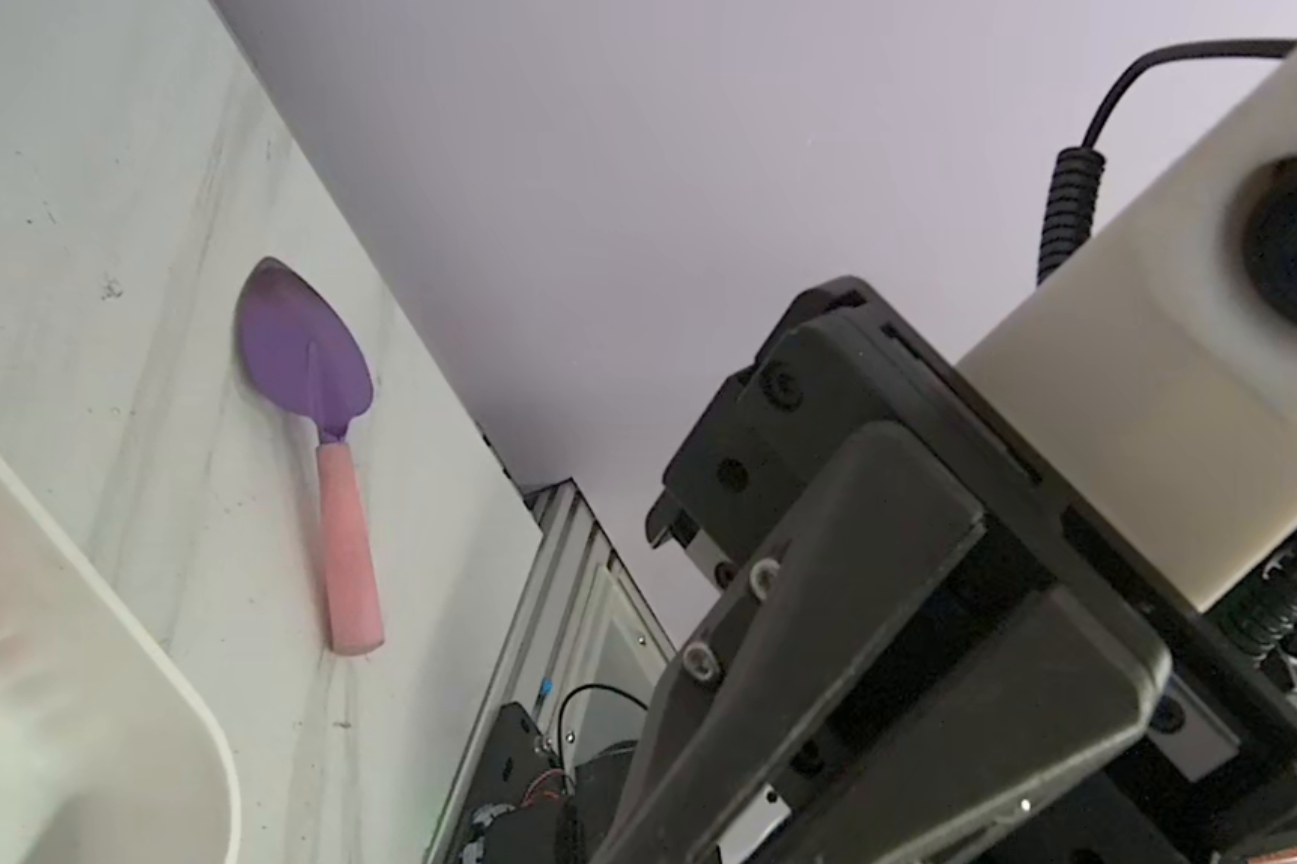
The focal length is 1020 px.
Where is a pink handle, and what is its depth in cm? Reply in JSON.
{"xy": [348, 542], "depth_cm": 52.4}
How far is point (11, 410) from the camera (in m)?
0.40
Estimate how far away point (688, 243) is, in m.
0.70
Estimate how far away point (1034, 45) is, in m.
0.60
